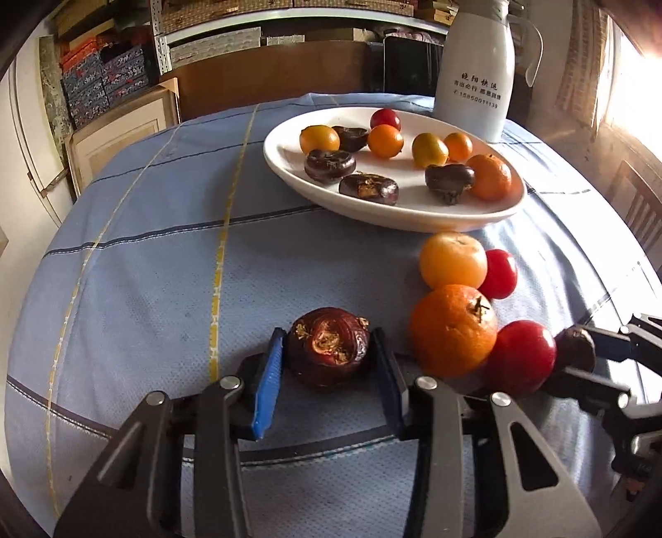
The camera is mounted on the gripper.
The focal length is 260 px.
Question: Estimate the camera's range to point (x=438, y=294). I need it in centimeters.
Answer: approximately 10.7 centimeters

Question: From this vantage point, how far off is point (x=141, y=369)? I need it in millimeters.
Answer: approximately 113 millimeters

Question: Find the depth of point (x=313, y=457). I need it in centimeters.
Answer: approximately 9.2 centimeters

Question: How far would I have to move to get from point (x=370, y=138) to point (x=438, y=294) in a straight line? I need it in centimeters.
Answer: approximately 18.7 centimeters

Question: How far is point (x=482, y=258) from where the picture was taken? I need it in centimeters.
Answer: approximately 12.3 centimeters

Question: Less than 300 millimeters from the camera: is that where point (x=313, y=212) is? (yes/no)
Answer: yes

